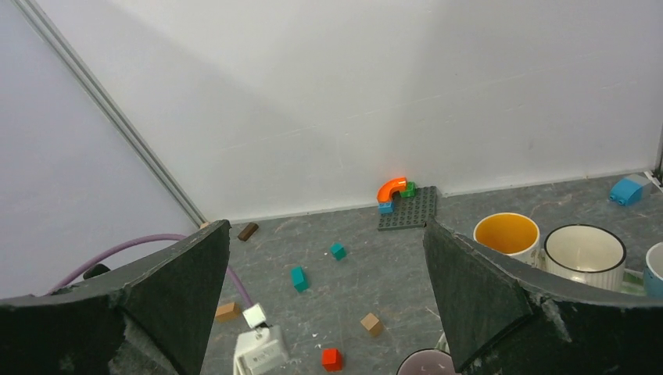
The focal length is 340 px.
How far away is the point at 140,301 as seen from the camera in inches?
3.09

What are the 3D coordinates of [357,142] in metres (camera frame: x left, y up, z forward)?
(-0.065, 0.108, 0.792)

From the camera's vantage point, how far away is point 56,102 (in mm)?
806

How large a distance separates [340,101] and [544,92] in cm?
39.2

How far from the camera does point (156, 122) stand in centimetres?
92.2

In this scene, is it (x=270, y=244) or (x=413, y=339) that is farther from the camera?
(x=270, y=244)

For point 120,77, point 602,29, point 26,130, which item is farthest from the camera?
point 120,77

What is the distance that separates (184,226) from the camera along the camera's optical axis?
1.083 meters

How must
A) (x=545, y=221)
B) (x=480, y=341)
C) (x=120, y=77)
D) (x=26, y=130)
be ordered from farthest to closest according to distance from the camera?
1. (x=120, y=77)
2. (x=26, y=130)
3. (x=545, y=221)
4. (x=480, y=341)

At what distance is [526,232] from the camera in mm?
495

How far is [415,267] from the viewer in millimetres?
657

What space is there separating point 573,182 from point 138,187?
107.7cm

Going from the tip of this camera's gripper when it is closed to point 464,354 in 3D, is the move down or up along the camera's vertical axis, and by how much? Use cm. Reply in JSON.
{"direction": "down", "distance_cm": 3.5}

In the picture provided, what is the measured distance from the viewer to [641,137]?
61.4 centimetres

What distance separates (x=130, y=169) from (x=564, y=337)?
1.080 m

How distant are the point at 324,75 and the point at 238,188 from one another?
0.448m

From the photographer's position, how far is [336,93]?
2.404 ft

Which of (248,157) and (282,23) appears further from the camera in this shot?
(248,157)

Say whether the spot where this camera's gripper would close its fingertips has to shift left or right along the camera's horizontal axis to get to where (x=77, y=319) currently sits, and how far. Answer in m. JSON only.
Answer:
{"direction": "left", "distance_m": 0.043}

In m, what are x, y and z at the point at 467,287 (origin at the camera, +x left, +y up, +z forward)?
(-0.042, -0.030, 0.102)

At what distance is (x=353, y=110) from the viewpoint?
74.5cm

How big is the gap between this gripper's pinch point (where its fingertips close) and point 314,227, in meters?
0.738

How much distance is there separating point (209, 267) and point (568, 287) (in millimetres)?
108

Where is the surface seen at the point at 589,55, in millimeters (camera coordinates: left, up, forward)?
(-434, 222, 560)

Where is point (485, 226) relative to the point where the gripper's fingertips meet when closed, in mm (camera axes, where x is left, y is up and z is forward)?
(-242, -42, 369)

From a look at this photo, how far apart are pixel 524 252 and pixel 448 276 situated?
0.401 metres

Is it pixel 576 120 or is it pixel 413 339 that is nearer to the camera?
pixel 413 339
